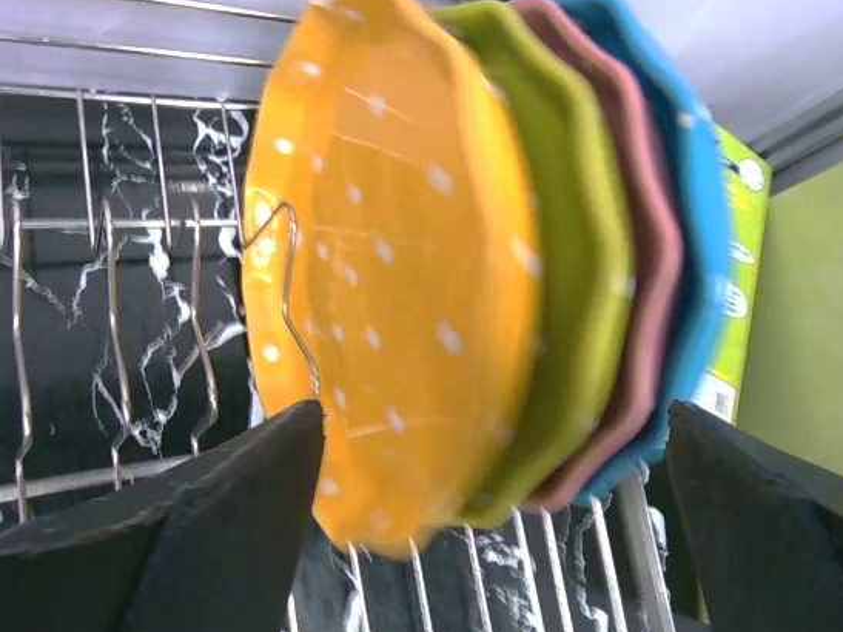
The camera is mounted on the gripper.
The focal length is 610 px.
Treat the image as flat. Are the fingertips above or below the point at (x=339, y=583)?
The fingertips appear above the point at (x=339, y=583) in the image.
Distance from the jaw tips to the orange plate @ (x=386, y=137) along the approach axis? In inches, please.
Roughly 3.9 inches.
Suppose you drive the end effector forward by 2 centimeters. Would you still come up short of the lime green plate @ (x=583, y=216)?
yes
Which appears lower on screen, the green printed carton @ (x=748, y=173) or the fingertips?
In the image, the fingertips appear lower than the green printed carton @ (x=748, y=173).
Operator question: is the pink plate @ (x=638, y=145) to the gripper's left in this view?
no
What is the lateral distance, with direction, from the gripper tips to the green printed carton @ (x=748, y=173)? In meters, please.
Estimate: 0.166 meters to the right.
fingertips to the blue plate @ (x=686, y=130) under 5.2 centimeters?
no
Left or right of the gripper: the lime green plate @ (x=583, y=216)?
right
